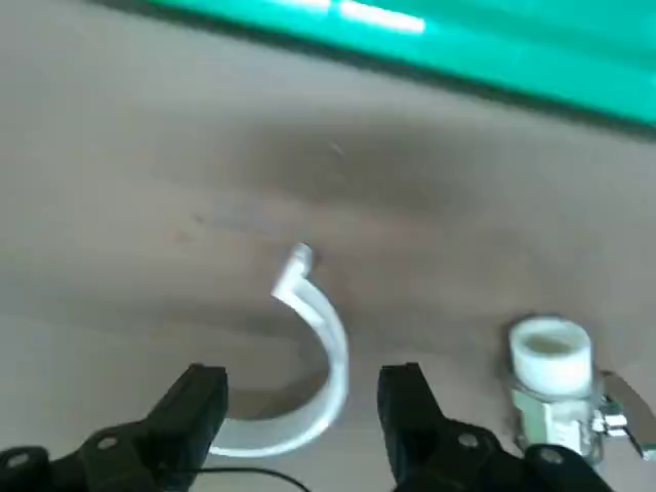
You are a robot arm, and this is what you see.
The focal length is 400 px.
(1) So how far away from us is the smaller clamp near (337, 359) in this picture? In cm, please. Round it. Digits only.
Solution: 20
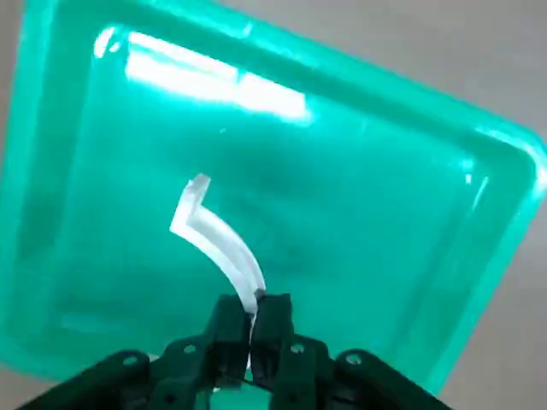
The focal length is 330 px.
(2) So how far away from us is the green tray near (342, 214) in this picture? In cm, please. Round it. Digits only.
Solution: 25
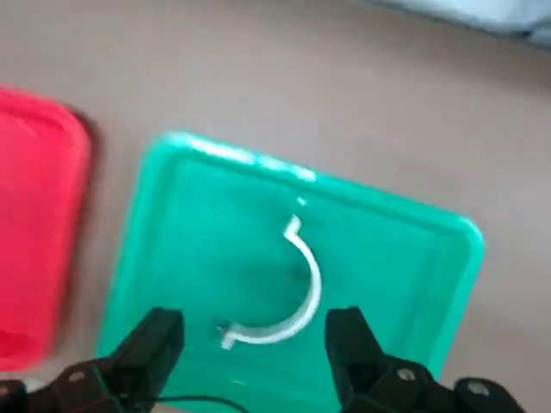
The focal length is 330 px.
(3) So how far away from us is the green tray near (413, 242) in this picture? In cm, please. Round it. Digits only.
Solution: 34
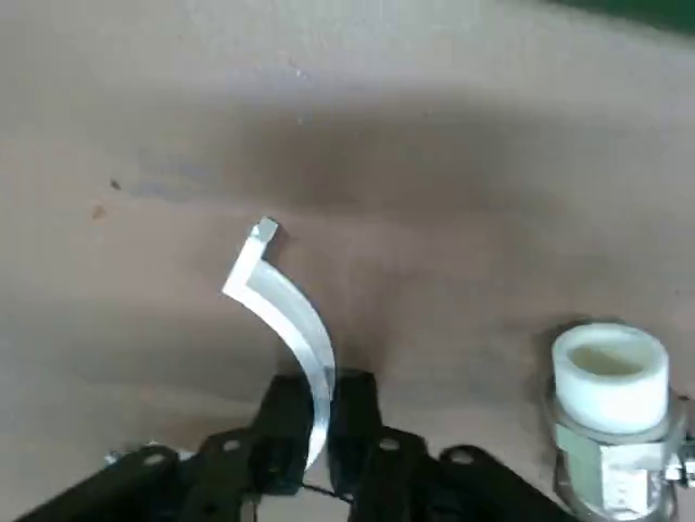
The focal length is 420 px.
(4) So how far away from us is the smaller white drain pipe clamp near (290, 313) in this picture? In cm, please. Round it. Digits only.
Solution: 14
